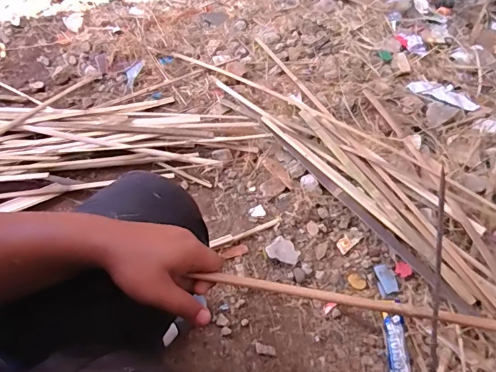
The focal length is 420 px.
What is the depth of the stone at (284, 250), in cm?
92.1
